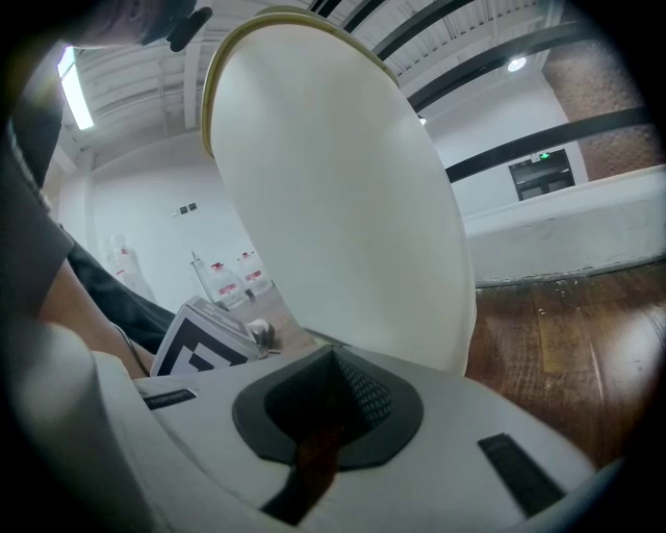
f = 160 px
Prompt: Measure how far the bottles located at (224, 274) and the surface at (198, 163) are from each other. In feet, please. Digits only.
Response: 6

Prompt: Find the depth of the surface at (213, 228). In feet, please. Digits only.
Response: 6

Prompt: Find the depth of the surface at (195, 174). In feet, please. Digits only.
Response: 5

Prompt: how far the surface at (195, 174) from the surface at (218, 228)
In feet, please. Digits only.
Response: 3

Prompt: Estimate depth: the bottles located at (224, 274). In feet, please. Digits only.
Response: 5

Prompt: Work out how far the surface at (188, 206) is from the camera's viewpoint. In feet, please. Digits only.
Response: 5

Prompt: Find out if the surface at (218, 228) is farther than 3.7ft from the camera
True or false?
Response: true

